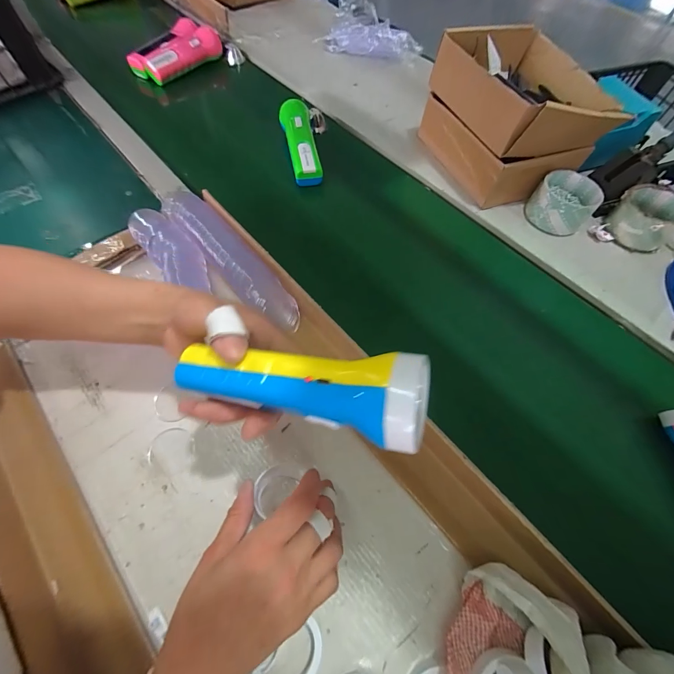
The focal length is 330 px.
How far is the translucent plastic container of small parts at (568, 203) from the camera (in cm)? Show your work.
Edges: (584, 175), (541, 231)
True size ≈ 10.5 cm
Apparent size = √((584 − 541)² + (231 − 175)²) = 71 px
Distance = focal length × true size / apparent size = 330 × 10.5 / 71 = 48.8 cm
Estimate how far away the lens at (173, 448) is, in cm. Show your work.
Edges: (171, 427), (171, 475)
True size ≈ 4.8 cm
Apparent size = 475 − 427 = 48 px
Distance = focal length × true size / apparent size = 330 × 4.8 / 48 = 33.0 cm
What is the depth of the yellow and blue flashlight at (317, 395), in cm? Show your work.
Edges: (174, 381), (429, 395)
True size ≈ 15.3 cm
Apparent size = √((429 − 174)² + (395 − 381)²) = 255 px
Distance = focal length × true size / apparent size = 330 × 15.3 / 255 = 19.8 cm
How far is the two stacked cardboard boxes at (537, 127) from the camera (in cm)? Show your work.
Edges: (444, 31), (576, 169)
True size ≈ 29.8 cm
Apparent size = √((576 − 444)² + (169 − 31)²) = 191 px
Distance = focal length × true size / apparent size = 330 × 29.8 / 191 = 51.5 cm
